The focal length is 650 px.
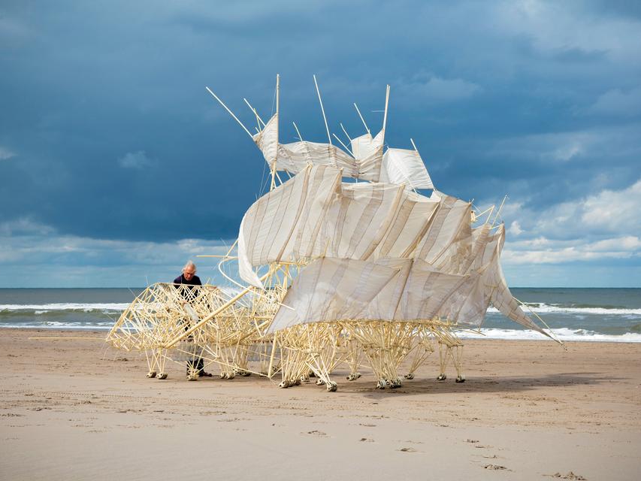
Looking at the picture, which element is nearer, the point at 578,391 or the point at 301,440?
the point at 301,440

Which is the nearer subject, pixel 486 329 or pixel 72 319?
pixel 486 329

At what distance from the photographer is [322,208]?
8.77 metres

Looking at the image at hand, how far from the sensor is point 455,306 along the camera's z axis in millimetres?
9760

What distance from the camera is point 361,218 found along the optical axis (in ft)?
29.4

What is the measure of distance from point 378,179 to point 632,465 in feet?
19.9

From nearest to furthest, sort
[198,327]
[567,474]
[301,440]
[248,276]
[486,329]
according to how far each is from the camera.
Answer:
1. [567,474]
2. [301,440]
3. [248,276]
4. [198,327]
5. [486,329]

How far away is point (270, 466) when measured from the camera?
491 centimetres

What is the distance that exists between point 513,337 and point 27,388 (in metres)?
18.6

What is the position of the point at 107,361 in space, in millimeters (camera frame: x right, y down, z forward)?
(-4859, 2773, 14684)

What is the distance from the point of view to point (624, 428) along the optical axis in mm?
7045

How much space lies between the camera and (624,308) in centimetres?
4225

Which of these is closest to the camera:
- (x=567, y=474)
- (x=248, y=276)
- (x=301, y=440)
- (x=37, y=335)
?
(x=567, y=474)

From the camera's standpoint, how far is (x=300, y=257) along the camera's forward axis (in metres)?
9.10

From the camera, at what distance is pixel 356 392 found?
9546 mm

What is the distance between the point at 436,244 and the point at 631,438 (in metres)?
4.09

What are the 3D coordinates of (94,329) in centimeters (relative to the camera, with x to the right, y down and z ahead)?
(-977, 385, 2774)

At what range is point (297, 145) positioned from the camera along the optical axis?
10.3 m

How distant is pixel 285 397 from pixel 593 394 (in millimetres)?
4626

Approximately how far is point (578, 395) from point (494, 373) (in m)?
3.47

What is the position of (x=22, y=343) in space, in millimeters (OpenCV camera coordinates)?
(-9125, 3138, 19624)

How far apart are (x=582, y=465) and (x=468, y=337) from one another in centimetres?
1943

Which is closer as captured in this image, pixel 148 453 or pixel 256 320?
pixel 148 453
